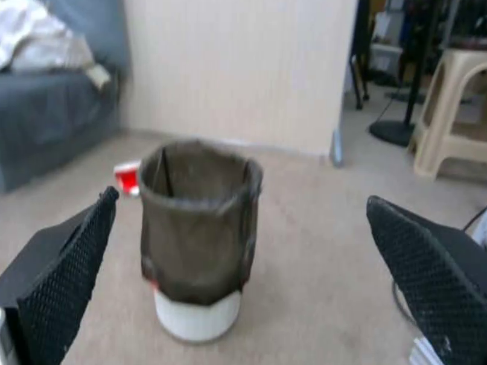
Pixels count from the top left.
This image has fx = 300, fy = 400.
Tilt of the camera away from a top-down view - 70°
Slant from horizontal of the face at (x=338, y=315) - 0°
